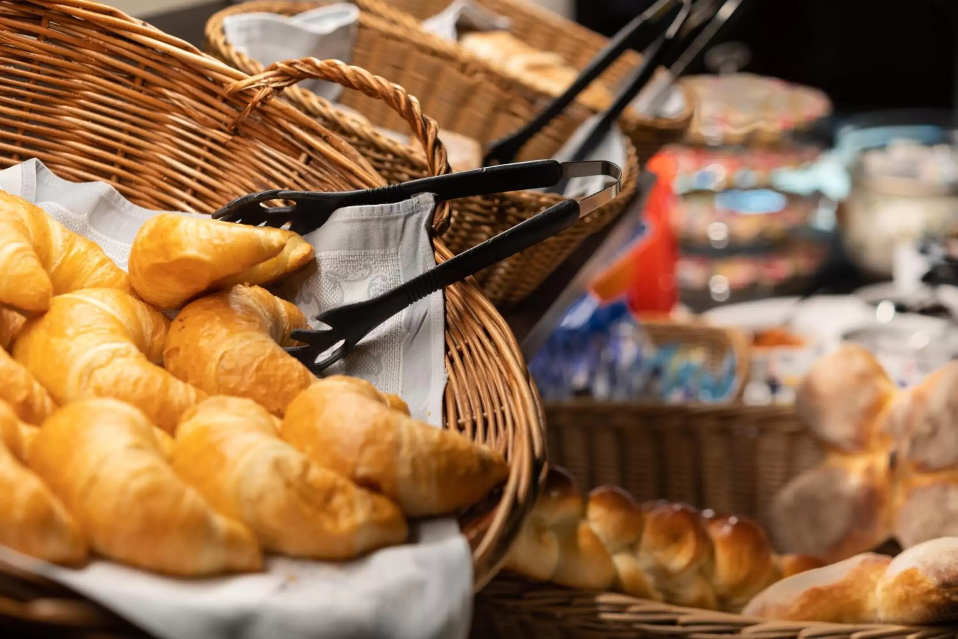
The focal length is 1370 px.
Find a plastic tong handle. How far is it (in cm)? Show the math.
Position in the image: (437, 280)
Endpoints: (290, 349), (578, 205)
Size in pixels = √((578 − 290)² + (349 − 205)²) = 322 px
Actual size ≈ 19.5 cm
Distance from the camera = focal length × actual size ÷ size in pixels = 1370 × 19.5 ÷ 322 = 83.0 cm
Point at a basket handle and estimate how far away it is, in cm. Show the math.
Position in the image: (368, 88)
Endpoints: (270, 65), (444, 151)
Size in pixels = √((444 − 270)² + (151 − 65)²) = 194 px
Actual size ≈ 12.4 cm
Distance from the camera = focal length × actual size ÷ size in pixels = 1370 × 12.4 ÷ 194 = 87.6 cm
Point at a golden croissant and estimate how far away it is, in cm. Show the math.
Position in the image: (135, 494)
Endpoints: (45, 422), (256, 569)
Size in pixels = √((256 − 45)² + (569 − 422)²) = 257 px
Actual size ≈ 12.1 cm
Distance from the camera = focal length × actual size ÷ size in pixels = 1370 × 12.1 ÷ 257 = 64.5 cm
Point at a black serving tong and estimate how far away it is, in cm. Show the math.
Position in the image: (444, 272)
Endpoints: (216, 217), (619, 177)
Size in pixels = √((619 − 216)² + (217 − 177)²) = 405 px
Actual size ≈ 24.7 cm
Distance from the camera = focal length × actual size ÷ size in pixels = 1370 × 24.7 ÷ 405 = 83.6 cm
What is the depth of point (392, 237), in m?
0.877
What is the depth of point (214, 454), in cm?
67.6
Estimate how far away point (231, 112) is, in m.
0.918
